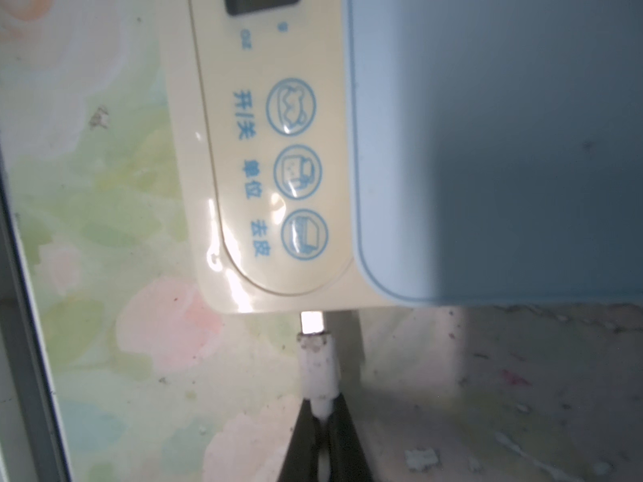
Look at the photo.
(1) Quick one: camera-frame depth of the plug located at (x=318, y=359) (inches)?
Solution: 3.2 in
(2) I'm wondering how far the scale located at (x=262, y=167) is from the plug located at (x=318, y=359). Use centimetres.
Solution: 5.5 cm
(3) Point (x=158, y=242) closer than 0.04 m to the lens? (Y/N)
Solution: N
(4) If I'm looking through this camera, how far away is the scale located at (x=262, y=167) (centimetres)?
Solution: 7.3 cm
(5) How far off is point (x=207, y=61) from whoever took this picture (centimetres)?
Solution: 7.3 cm
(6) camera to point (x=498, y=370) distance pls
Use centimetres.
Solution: 9.0 cm
